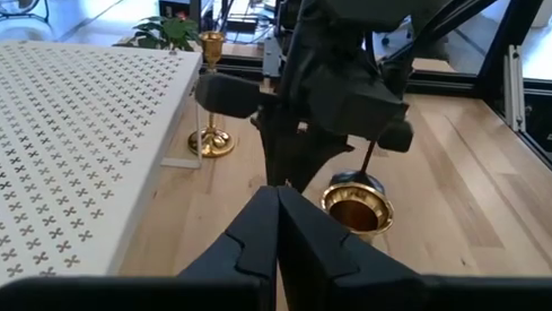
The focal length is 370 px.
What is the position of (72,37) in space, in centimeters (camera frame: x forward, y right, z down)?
(289.7, -171.5, -99.0)

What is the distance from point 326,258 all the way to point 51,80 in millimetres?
349

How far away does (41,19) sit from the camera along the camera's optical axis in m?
3.165

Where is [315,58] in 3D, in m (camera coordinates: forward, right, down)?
(0.275, 0.029, -0.073)

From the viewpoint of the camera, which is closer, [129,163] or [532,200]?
[129,163]

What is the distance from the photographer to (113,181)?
0.734ft

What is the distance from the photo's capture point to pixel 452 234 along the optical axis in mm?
441

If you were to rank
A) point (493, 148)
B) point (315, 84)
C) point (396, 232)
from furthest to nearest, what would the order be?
point (493, 148), point (396, 232), point (315, 84)

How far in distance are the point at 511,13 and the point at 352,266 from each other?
2.457ft

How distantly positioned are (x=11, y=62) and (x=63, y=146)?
0.582ft

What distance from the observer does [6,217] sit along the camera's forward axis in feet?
0.627

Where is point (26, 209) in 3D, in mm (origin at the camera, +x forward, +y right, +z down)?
(197, -143, 31)

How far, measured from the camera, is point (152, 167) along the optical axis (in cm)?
24.4

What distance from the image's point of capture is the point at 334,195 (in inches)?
7.10

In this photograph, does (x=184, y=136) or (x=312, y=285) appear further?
(x=184, y=136)

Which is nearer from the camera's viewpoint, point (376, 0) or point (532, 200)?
point (376, 0)

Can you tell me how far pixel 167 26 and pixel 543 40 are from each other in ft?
14.351

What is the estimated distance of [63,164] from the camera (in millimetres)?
232

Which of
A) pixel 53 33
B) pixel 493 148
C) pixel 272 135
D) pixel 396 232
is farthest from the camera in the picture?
pixel 53 33

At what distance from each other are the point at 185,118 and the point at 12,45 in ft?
0.848

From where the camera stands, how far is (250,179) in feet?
1.578

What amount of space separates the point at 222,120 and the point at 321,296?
537mm

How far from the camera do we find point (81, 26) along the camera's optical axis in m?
3.087
